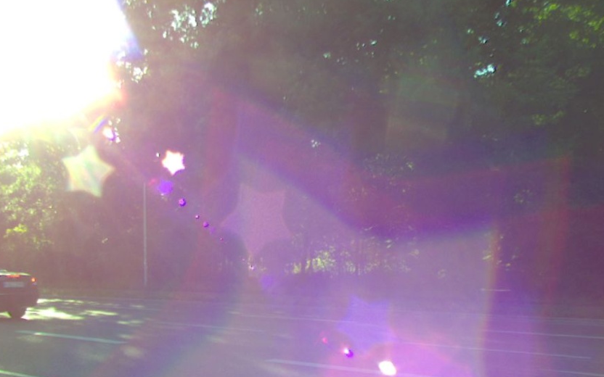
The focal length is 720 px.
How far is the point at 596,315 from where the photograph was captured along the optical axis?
17.0 metres

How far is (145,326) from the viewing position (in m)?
14.6

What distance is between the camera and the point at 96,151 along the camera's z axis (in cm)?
3875

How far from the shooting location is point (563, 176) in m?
18.8

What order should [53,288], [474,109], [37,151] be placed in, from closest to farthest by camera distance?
1. [53,288]
2. [474,109]
3. [37,151]

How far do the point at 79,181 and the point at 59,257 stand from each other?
5.64 m

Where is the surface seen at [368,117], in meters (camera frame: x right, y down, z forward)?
(1.39, -1.50, 16.23)

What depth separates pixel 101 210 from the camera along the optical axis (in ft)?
115

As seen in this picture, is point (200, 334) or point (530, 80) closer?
point (200, 334)

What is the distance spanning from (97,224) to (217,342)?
2979 centimetres

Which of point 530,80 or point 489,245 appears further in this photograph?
point 489,245

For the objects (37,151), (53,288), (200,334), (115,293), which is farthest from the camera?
(37,151)

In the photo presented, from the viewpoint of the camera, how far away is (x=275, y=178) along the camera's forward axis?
32.0m

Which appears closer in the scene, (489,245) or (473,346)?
(473,346)

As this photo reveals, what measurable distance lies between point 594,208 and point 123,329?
1200 cm

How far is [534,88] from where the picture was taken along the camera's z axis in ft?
52.0

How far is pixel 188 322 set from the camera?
52.3 feet

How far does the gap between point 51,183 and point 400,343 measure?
2548 centimetres

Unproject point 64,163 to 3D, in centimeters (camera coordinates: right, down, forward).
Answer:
(-1238, -126, 3667)

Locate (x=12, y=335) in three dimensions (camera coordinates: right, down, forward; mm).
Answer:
(-5187, 2547, 12364)

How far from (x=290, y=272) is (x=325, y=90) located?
77.2 ft

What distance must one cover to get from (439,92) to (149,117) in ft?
29.9

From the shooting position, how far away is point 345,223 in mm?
39336
